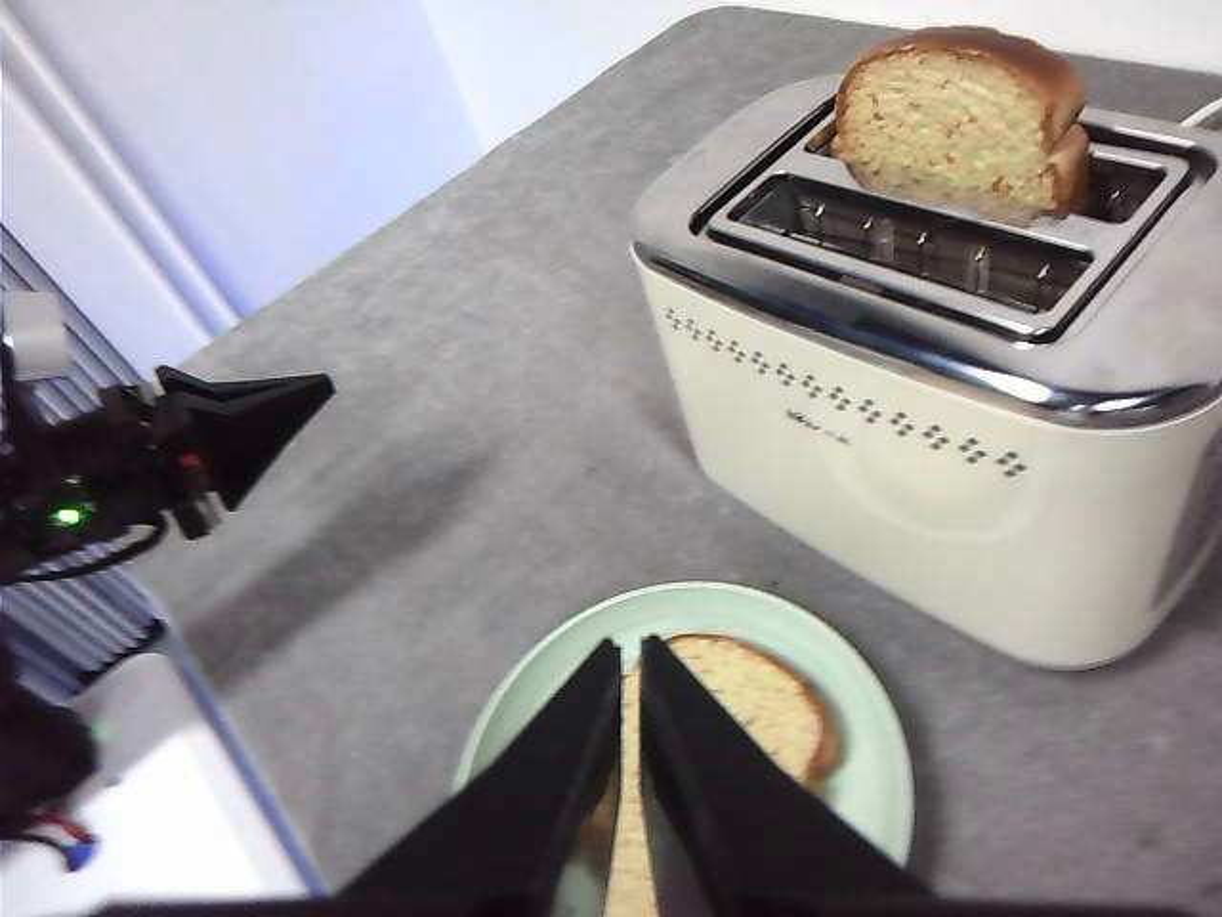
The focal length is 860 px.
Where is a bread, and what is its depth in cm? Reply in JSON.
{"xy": [957, 115], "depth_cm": 30.8}
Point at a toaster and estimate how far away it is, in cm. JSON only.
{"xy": [969, 402], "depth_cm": 28.0}
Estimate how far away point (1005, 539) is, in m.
0.320
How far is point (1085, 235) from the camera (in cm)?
29.4
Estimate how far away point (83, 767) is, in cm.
49.7
